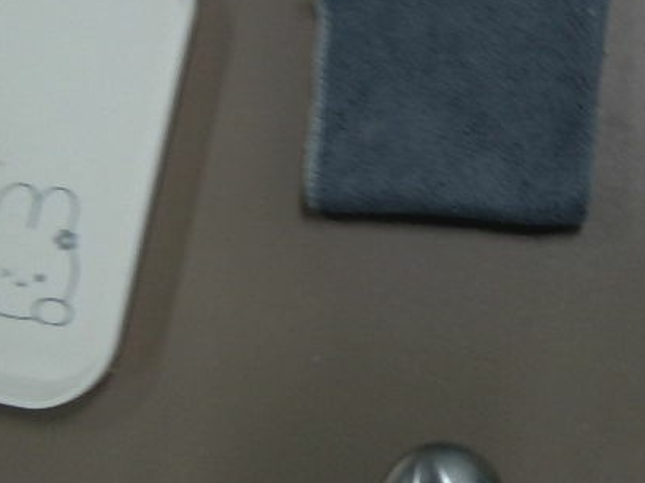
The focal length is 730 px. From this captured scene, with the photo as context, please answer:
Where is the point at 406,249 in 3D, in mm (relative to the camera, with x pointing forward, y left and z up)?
(317, -37, -3)

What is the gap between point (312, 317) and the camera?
1.048 ft

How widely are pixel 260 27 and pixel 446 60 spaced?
0.296ft

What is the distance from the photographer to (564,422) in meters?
0.292

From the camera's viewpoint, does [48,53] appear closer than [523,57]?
No

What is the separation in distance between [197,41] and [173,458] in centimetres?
19.1

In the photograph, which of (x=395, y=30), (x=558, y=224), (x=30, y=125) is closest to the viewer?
(x=558, y=224)

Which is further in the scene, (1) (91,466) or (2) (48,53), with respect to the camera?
(2) (48,53)

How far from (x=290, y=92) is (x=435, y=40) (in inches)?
2.73

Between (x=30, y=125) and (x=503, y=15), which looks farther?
(x=30, y=125)

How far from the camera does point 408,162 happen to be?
31.3cm

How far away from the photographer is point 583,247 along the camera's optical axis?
30.2 cm

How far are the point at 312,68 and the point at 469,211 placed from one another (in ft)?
0.327

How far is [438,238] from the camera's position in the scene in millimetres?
315

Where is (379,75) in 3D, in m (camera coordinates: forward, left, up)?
(0.323, -0.025, 0.073)

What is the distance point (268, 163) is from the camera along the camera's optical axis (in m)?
0.335

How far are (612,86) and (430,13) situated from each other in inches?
3.38

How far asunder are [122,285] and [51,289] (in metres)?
0.035

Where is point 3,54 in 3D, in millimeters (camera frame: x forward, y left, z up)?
(371, 155, 91)

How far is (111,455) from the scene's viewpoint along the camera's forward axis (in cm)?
32.6

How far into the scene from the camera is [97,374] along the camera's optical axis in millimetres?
325

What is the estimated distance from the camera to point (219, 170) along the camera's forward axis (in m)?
0.340

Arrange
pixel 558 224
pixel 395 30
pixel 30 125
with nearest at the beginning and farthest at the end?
pixel 558 224 < pixel 395 30 < pixel 30 125
